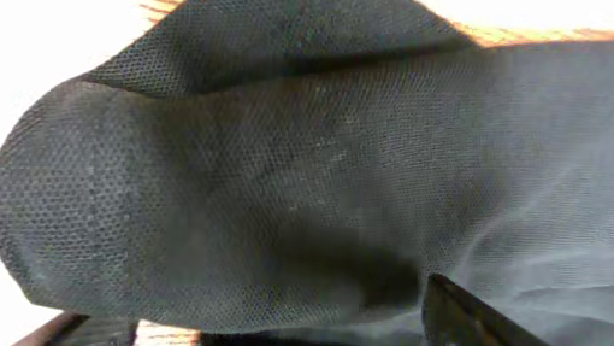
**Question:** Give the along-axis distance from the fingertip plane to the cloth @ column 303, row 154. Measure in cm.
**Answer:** 0.6

